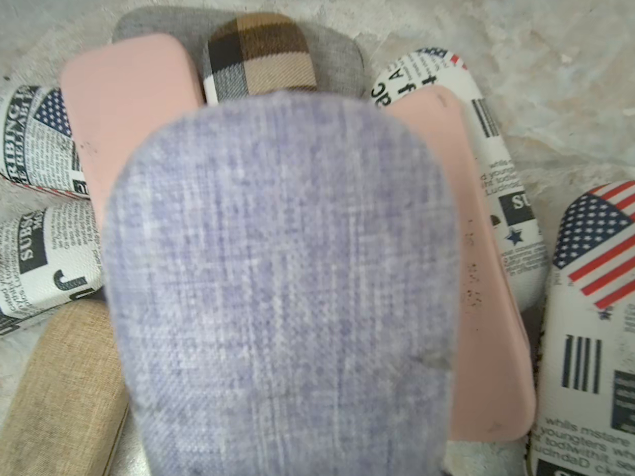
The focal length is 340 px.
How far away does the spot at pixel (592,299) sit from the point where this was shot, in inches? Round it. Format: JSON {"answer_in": 7}
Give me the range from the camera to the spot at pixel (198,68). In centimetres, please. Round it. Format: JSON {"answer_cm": 20}
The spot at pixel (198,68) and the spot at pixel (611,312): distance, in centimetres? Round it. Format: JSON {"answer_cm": 24}
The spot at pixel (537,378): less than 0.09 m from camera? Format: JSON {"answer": false}
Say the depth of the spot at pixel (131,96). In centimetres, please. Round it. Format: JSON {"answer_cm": 19}
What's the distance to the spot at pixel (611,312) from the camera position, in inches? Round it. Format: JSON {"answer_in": 6}
